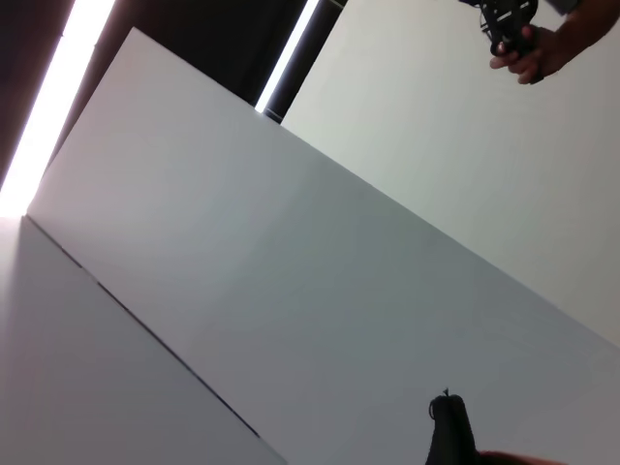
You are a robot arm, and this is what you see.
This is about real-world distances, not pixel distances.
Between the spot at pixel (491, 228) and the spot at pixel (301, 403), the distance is 1.10 m.
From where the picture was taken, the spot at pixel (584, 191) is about 1.58 m away.
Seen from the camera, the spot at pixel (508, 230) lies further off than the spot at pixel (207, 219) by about 0.80 m.
